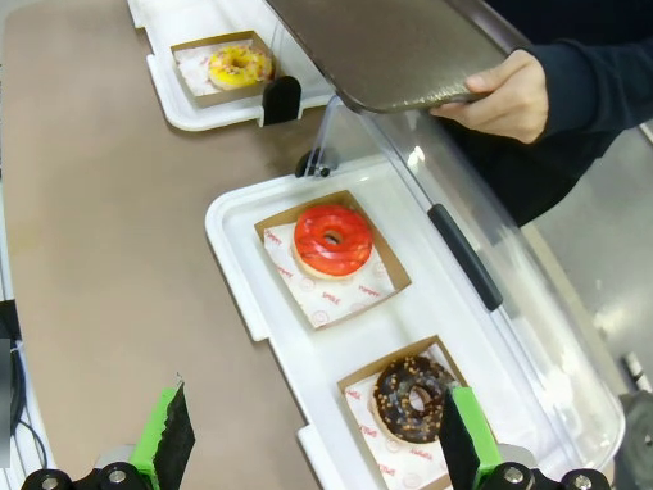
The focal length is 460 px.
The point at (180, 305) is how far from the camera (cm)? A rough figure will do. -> 48 centimeters.
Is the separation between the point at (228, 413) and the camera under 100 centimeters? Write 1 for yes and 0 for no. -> 1
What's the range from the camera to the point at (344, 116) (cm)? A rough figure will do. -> 47 centimeters.
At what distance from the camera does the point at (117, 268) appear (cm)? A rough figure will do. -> 49 centimeters.
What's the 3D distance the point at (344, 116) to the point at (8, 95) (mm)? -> 544 millimeters.
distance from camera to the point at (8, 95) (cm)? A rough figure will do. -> 59 centimeters.
